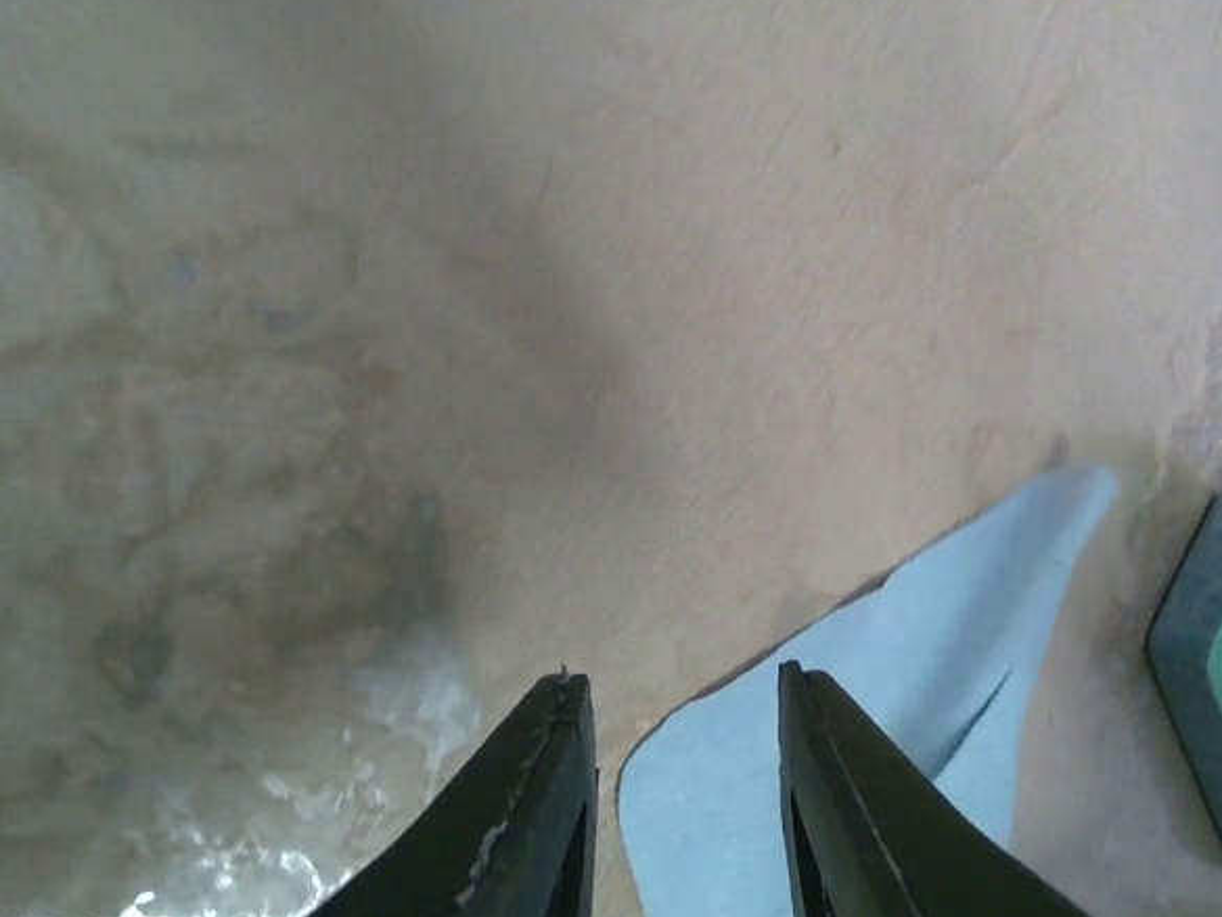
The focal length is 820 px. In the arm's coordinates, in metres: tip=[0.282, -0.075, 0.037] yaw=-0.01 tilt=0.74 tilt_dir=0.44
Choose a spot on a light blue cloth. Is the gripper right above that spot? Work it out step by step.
Light blue cloth: at (942, 652)
Where the gripper would land: (562, 643)
Error right in the image ≈ 0.091 m
Error up in the image ≈ -0.027 m
Image right, in the arm's axes = (cos(yaw), sin(yaw)) = (cos(-0.01), sin(-0.01)) = (1.000, -0.010)
Image up, in the arm's axes = (-sin(yaw), cos(yaw)) = (0.010, 1.000)
Move = error right · image right + error up · image up = 0.091 · (1.000, -0.010) + (-0.027) · (0.010, 1.000) = (0.091, -0.028) m
Goal = tip + move = (0.282, -0.075) + (0.091, -0.028) = (0.373, -0.103) m
Length of the move = √(0.091² + (-0.028)²) = 0.095 m
Lined up (within 0.02 m)? 0.095 ≥ 0.02, so no
